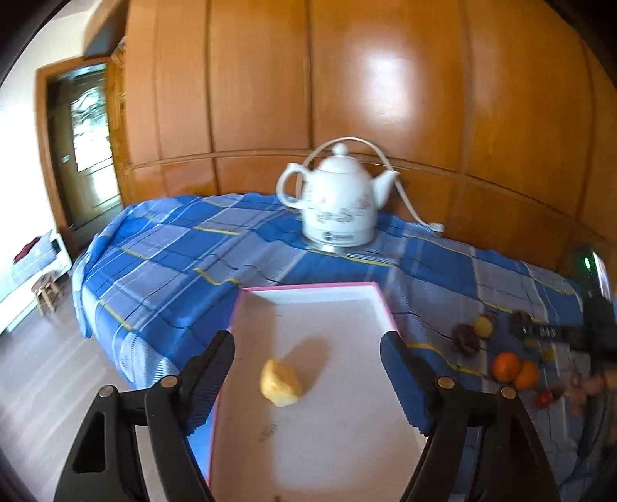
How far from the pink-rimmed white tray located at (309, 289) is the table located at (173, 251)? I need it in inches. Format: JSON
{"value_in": 14.1}
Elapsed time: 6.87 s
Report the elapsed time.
6.87 s
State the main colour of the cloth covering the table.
Mostly blue
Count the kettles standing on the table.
There is one kettle.
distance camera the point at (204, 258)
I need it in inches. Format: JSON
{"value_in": 16.5}
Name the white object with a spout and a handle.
It is a kettle.
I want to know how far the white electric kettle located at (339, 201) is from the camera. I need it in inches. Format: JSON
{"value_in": 16.0}
